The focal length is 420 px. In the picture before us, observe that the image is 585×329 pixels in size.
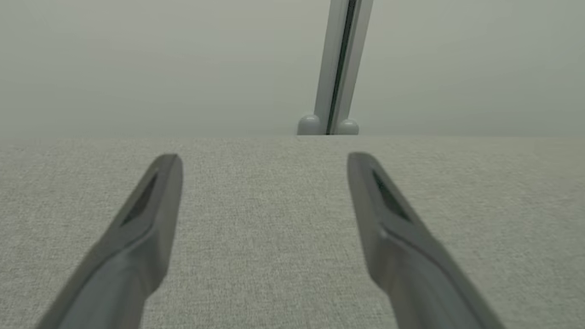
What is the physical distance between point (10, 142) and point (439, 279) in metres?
0.419

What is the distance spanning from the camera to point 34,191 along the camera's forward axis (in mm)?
301

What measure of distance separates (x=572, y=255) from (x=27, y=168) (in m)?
0.410

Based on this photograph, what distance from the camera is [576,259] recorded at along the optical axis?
11.38 inches

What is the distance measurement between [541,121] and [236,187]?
72.9 centimetres

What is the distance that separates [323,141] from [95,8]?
41.6 centimetres

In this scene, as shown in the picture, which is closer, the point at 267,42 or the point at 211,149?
the point at 211,149

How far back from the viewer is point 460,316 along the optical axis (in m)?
0.066

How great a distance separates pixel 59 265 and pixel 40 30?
0.496m

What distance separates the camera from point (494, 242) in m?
0.295

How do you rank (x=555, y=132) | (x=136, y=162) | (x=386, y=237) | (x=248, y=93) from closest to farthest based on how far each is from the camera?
(x=386, y=237) → (x=136, y=162) → (x=248, y=93) → (x=555, y=132)

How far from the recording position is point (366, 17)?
2.158ft

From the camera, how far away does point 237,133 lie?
74.4 cm

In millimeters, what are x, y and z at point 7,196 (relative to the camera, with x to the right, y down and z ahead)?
(-206, 24, 292)

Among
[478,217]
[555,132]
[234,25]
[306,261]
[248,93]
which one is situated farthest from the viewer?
[555,132]

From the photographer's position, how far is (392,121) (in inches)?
30.37

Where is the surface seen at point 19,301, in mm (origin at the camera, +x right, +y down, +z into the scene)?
(-145, 73, 218)

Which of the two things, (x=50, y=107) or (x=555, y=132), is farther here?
(x=555, y=132)

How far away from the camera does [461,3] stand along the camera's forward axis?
2.180 ft

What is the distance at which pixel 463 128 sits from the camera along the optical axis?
0.803m

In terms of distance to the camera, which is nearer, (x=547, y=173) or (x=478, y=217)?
(x=478, y=217)

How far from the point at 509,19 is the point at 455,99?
15.8 cm

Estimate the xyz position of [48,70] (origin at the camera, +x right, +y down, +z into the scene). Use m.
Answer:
(-0.379, -0.147, 0.624)
